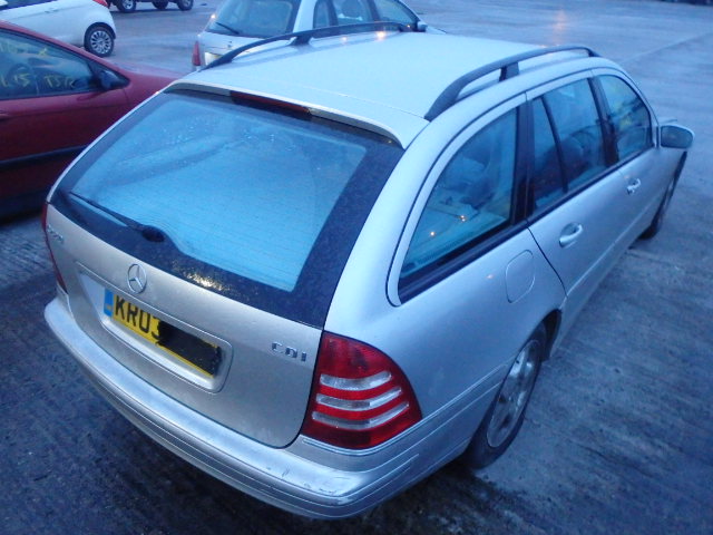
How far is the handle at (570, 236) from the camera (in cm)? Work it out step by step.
Opposite edges: (580, 224), (560, 246)
True size ≈ 11.3 cm
Apparent size = √((580 - 560)² + (246 - 224)²) = 30 px
Focal length ≈ 580 px
Distance from the camera = focal length × true size / apparent size = 580 × 11.3 / 30 = 218.5 cm
